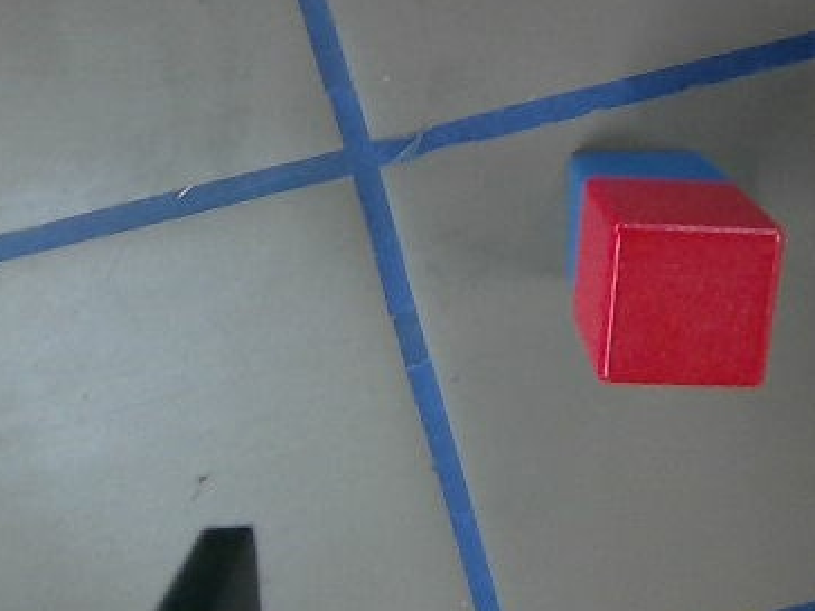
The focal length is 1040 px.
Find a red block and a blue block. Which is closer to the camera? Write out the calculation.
Red block: pixel (677, 265), depth ≈ 28.9 cm
Blue block: pixel (587, 164), depth ≈ 36.1 cm
Depths: 28.9 < 36.1
Closer: red block
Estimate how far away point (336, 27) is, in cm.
35.9
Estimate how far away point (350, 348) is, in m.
0.391
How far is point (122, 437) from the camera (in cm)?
39.4
